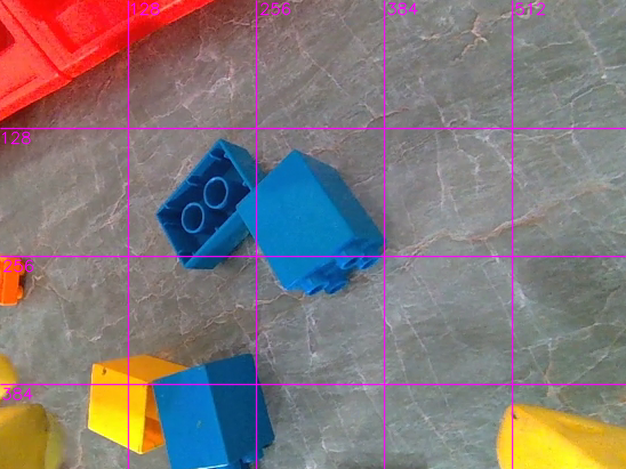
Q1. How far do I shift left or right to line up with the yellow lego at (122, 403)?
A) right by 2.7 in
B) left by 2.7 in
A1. B

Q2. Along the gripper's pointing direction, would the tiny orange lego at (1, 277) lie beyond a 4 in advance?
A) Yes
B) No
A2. A

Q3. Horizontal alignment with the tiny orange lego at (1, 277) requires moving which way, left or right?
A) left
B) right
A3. A

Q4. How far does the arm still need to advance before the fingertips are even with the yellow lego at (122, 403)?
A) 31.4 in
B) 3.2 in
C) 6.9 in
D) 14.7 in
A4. B

